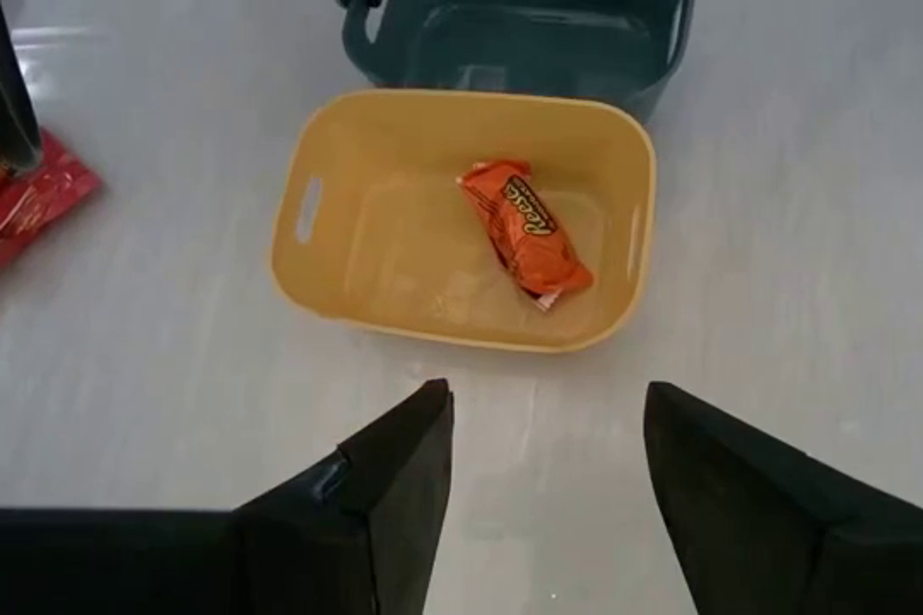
Q: Would a 2 cm slot accommodate the orange-wrapped candy widthwise?
A: no
Q: What size is the orange-wrapped candy along its longest edge (cm)? No need to be exact. Tell me briefly.
A: I'd say 7 cm.
Q: the depth at the yellow tray (cm)? No need to be exact. Tell me briefly.
A: Close to 28 cm.
Q: Kindly provide the distance between the yellow tray at column 340, row 257 and the orange-wrapped candy at column 525, row 222. I need it in cm. No need to be exact. Tell me briefly.
A: Around 9 cm, point to point.
